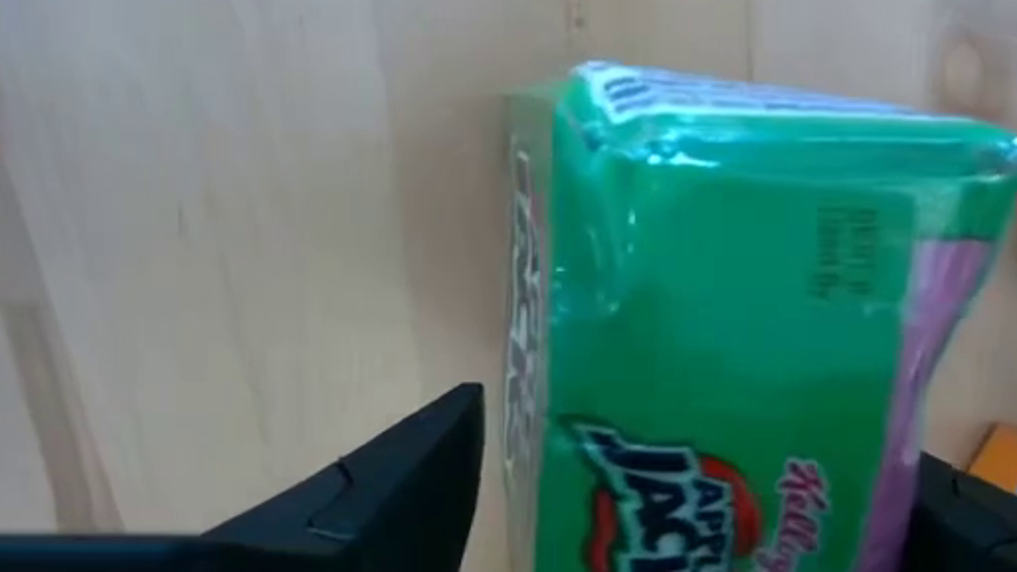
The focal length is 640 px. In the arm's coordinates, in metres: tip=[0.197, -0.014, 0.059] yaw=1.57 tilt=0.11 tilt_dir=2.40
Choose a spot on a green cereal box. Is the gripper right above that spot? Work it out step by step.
Green cereal box: at (760, 224)
Where the gripper would land: (621, 413)
Error right in the image ≈ 0.002 m
Error up in the image ≈ 0.040 m
Image right, in the arm's axes = (cos(yaw), sin(yaw)) = (cos(1.57), sin(1.57)) = (0.001, 1.000)
Image up, in the arm's axes = (-sin(yaw), cos(yaw)) = (-1.000, 0.001)
Move = error right · image right + error up · image up = 0.002 · (0.001, 1.000) + 0.040 · (-1.000, 0.001) = (-0.040, 0.002) m
Target = tip + move = (0.197, -0.014) + (-0.040, 0.002) = (0.157, -0.012) m
Length of the move = √((-0.040)² + 0.002²) = 0.040 m
Lined up (within 0.02 m)? 0.040 ≥ 0.02, so no
